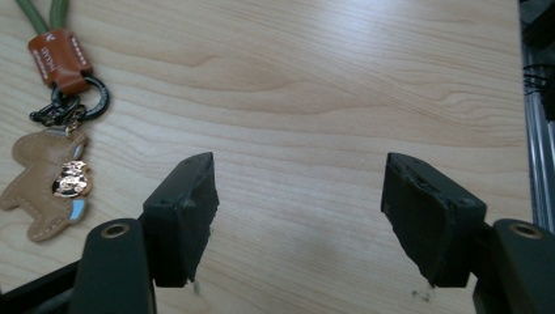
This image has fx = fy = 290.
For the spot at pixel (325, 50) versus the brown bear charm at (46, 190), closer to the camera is the brown bear charm at (46, 190).
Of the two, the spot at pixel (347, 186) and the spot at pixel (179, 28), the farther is the spot at pixel (179, 28).
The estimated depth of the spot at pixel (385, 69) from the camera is 0.185 m.
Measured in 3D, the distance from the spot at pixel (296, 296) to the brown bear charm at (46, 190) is 0.128 m.
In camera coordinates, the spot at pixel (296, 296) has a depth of 0.130 m.
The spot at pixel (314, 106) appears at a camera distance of 0.170 m.
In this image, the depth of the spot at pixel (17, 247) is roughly 0.128 m.
